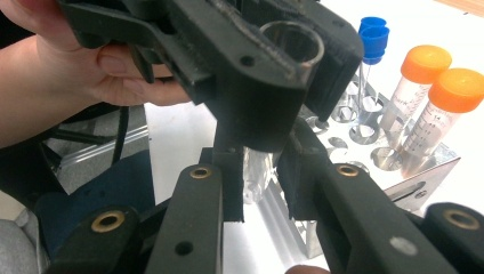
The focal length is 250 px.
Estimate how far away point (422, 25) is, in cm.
36.7
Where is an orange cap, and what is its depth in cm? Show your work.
Pixel: (427, 61)
Edge pixels: (417, 82), (435, 45)
Size in pixels = √((435 - 417)² + (82 - 45)²) = 41 px
Physical size ≈ 2.3 cm
Depth = focal length × physical size / size in pixels = 250 × 2.3 / 41 = 14.0 cm
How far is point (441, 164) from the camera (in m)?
0.149
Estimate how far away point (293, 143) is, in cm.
8.2
